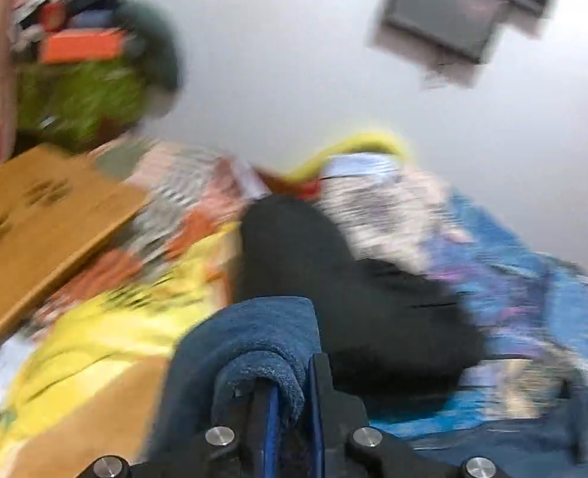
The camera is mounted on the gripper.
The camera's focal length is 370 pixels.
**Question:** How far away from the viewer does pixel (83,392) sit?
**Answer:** 22.8 cm

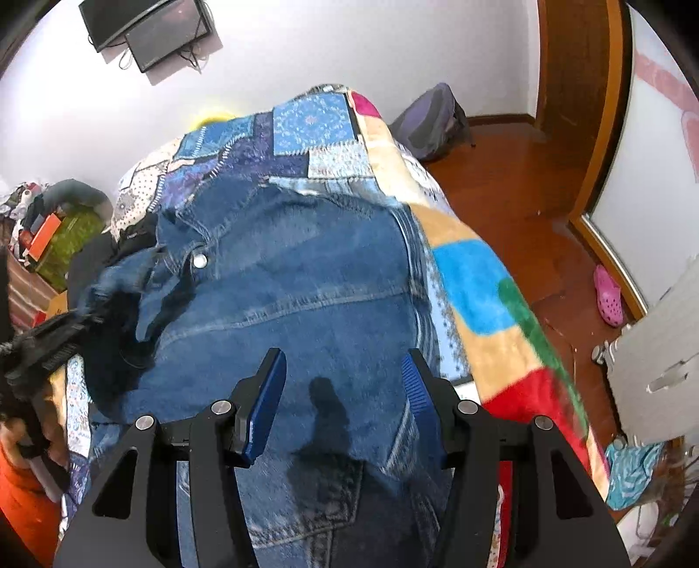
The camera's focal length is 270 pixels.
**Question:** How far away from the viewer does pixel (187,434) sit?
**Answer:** 6.3 cm

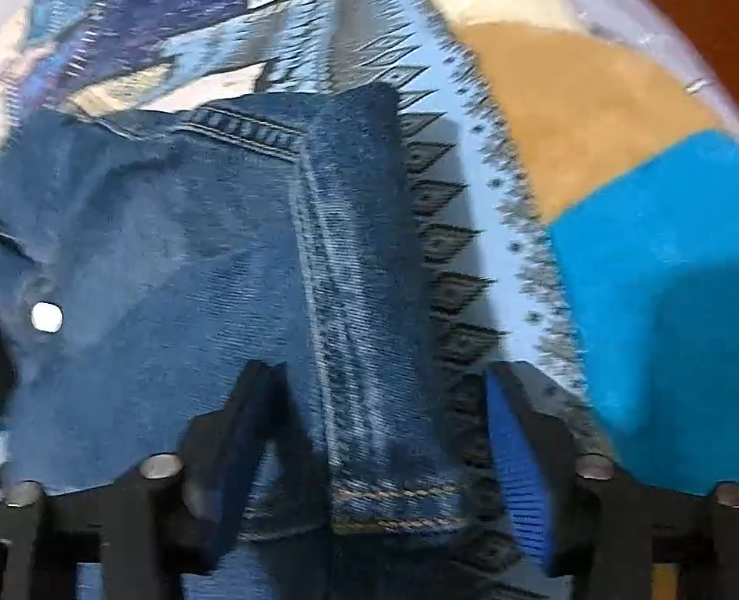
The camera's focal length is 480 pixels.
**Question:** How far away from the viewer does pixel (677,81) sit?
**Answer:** 14.6 cm

